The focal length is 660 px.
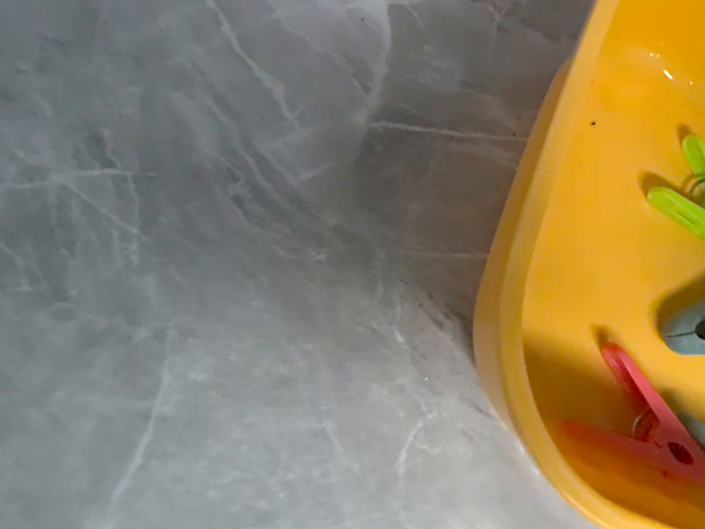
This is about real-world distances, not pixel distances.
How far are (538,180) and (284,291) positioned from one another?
0.294 ft

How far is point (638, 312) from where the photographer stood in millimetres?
216

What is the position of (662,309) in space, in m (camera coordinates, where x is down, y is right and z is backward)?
(0.016, 0.108, -0.217)

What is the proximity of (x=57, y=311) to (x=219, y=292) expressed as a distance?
1.49 inches

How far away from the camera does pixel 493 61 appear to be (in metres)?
0.224

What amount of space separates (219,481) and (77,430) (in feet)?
0.121

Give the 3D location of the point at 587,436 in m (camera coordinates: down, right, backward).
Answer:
(0.053, 0.076, -0.207)

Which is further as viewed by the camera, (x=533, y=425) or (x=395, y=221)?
(x=395, y=221)

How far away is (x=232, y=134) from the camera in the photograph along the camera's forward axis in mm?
214

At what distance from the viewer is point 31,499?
0.662ft

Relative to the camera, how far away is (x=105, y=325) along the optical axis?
206 mm

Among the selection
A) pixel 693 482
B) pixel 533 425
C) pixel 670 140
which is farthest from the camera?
pixel 670 140

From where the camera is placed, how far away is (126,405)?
205 mm

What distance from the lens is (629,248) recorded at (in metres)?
0.217

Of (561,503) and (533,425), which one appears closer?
(533,425)

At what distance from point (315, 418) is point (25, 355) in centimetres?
7.3

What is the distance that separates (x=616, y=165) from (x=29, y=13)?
0.178 m

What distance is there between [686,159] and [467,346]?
0.343 feet

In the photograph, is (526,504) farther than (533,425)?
Yes

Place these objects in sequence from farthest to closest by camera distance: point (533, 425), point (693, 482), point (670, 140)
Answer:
point (670, 140), point (693, 482), point (533, 425)

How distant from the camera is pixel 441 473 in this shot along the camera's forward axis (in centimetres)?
21.1

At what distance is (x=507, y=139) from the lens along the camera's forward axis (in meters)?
0.222

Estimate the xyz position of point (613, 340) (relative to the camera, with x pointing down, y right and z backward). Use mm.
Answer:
(25, 88, -214)
